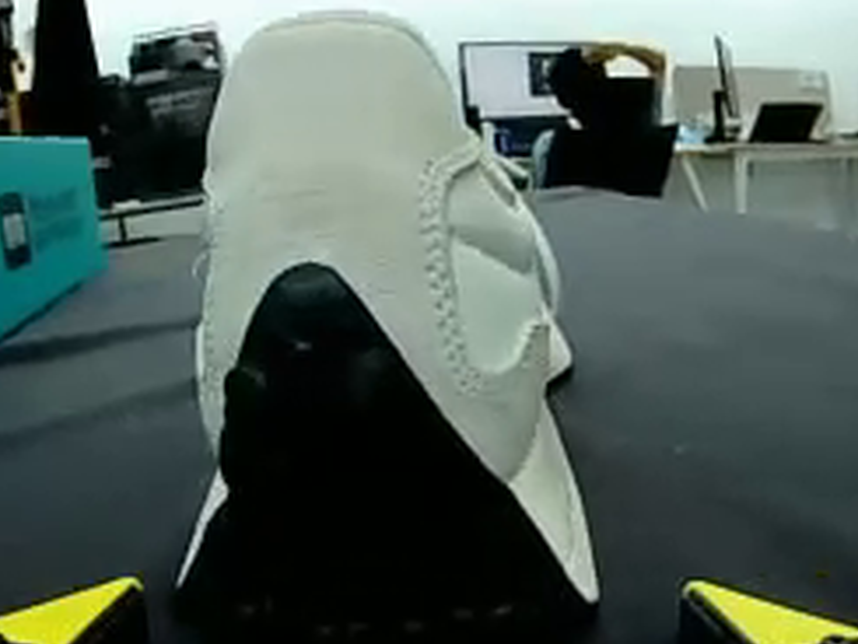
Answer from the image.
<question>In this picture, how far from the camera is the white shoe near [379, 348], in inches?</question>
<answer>4.5 in</answer>
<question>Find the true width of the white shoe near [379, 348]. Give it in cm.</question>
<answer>6.6 cm</answer>
